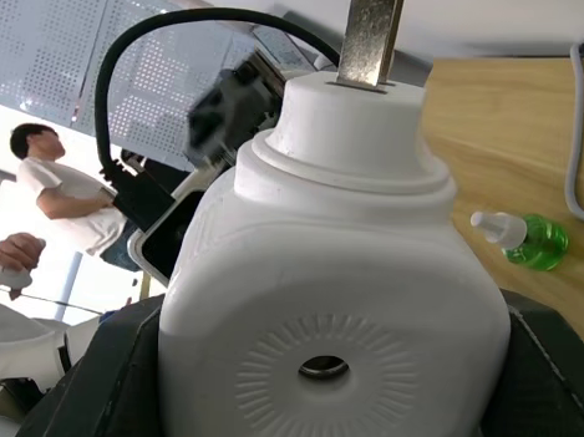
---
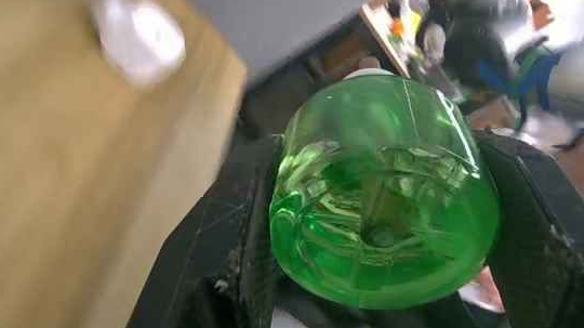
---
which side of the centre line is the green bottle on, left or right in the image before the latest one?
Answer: Right
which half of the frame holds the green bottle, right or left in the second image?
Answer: Right
